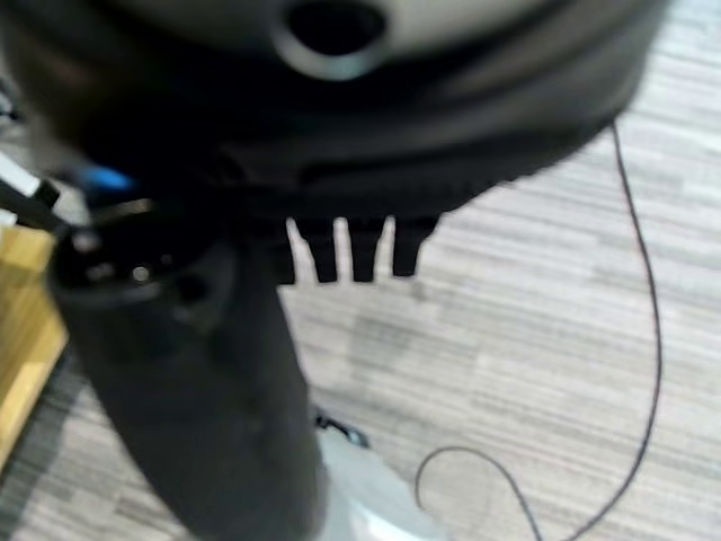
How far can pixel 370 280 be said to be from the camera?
124 millimetres

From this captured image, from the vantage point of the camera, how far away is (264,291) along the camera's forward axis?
91 mm

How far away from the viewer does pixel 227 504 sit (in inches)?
3.89

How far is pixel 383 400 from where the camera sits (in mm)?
522

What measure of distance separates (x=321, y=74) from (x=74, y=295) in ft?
0.201

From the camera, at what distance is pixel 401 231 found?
0.325ft

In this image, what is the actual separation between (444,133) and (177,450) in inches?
3.69

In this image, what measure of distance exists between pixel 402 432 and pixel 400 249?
1.520 ft

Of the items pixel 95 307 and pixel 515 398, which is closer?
pixel 95 307

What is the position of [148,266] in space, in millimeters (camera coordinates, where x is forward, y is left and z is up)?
(72, 46, 3)

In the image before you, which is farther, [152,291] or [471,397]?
[471,397]

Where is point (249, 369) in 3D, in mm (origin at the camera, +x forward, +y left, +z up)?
(89, 30, -23)

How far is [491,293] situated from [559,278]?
0.115 m

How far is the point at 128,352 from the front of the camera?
7.0 centimetres

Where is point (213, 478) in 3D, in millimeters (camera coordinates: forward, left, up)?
(92, 41, -53)

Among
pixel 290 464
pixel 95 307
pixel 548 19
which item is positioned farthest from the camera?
pixel 290 464

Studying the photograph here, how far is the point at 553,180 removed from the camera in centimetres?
63.7

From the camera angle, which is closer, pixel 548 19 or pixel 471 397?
pixel 548 19

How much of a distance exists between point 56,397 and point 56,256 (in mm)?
698

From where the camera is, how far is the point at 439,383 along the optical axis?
52.6 centimetres

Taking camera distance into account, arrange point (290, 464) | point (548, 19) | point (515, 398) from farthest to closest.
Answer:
point (515, 398), point (290, 464), point (548, 19)

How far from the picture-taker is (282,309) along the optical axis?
102 millimetres
